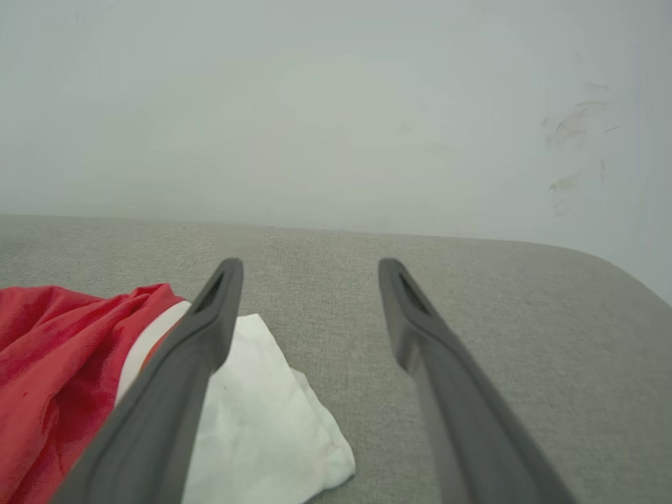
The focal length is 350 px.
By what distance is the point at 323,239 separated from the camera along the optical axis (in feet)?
1.325

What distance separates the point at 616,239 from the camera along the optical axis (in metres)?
0.621

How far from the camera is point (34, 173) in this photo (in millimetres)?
579

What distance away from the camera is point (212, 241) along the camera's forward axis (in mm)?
377

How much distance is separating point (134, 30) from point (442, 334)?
0.615 metres

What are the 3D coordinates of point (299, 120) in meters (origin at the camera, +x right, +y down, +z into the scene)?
(-0.057, -0.208, 0.532)

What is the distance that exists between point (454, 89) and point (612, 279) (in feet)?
1.052

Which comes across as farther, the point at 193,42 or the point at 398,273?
the point at 193,42

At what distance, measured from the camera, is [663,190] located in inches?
22.64

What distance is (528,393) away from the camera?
23.4 cm

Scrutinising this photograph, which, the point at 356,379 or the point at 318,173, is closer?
the point at 356,379

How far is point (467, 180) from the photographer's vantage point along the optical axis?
57.5 cm

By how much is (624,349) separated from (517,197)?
1.176 ft

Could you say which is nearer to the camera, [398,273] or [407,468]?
[398,273]

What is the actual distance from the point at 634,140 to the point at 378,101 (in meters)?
0.398

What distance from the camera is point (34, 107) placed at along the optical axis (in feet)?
1.714

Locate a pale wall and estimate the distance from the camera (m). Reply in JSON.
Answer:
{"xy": [307, 105], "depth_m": 0.522}

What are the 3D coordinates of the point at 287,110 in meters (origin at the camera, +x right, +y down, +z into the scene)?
(-0.076, -0.221, 0.526)
